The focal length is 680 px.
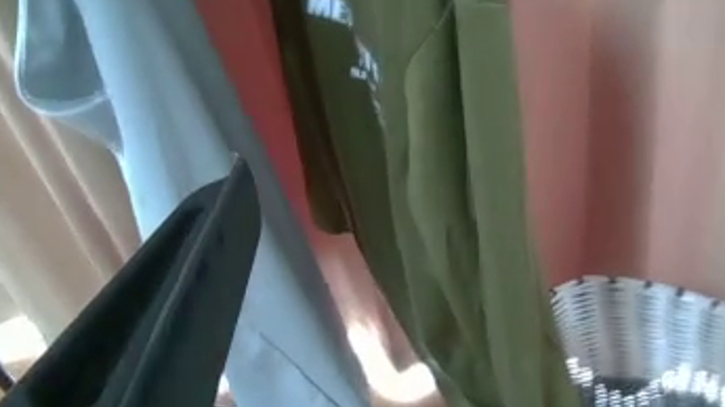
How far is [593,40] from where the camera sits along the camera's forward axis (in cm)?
69.3

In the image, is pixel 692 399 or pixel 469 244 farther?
pixel 692 399

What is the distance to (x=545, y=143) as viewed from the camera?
0.799m

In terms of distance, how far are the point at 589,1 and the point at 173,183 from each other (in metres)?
0.457

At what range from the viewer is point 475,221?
337 mm

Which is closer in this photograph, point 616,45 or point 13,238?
point 616,45

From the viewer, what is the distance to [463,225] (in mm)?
351

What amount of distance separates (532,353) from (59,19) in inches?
13.06

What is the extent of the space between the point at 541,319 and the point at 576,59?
0.421m

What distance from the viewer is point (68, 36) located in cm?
42.6

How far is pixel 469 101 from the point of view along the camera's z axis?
0.285 meters

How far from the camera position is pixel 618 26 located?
67.8 cm

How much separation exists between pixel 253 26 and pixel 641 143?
44.7 centimetres

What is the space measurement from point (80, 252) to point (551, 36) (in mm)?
756

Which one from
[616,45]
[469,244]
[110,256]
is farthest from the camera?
[110,256]

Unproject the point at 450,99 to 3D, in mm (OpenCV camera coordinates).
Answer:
(40, -46, 301)

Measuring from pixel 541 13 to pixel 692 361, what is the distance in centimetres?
40.6

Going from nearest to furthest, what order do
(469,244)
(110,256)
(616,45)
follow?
(469,244) < (616,45) < (110,256)

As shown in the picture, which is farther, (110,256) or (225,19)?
(110,256)

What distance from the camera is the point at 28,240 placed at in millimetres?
1080

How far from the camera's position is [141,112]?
1.347 ft

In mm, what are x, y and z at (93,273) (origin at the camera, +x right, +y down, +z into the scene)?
(-405, 109, 1114)

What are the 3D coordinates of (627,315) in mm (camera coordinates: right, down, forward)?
(290, 123, 713)
